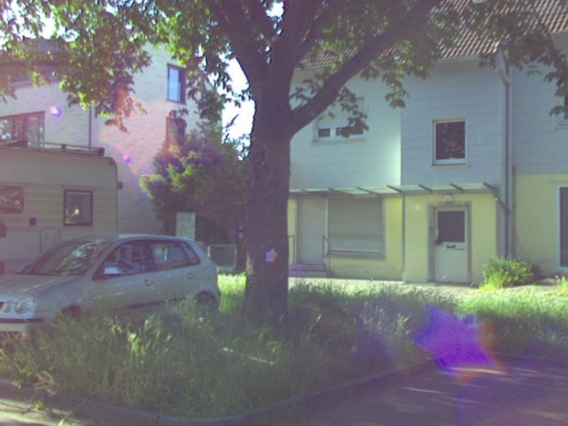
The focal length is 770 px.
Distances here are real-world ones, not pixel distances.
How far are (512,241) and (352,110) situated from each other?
13444mm

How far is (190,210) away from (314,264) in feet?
20.1

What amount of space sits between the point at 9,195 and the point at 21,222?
1.73ft

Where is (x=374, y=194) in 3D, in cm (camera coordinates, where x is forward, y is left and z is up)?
(2323, -263, 56)

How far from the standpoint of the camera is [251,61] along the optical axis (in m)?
9.05

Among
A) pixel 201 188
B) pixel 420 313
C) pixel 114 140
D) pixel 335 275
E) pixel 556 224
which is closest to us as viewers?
pixel 420 313

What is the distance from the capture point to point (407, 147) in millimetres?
22563

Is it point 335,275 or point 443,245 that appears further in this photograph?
point 443,245

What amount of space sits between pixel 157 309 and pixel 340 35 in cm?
571

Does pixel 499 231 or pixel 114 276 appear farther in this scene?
pixel 499 231

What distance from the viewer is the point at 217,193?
27.7m

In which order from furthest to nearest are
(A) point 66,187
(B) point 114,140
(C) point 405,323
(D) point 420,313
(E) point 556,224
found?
(B) point 114,140 → (E) point 556,224 → (A) point 66,187 → (D) point 420,313 → (C) point 405,323

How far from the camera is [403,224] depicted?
22615mm

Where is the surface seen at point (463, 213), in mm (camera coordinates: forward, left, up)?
(21919, -4895, 0)

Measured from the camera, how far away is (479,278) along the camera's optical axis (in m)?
21.4

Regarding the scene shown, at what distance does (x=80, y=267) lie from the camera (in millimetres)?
10817

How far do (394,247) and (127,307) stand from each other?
53.0ft

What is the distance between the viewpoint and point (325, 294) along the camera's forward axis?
38.7 feet

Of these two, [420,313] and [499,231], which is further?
[499,231]

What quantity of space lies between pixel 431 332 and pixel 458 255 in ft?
40.6

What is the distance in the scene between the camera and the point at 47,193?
11.8 meters

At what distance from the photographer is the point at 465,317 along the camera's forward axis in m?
11.1

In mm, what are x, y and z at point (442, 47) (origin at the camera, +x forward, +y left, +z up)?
(11712, -2328, 2402)
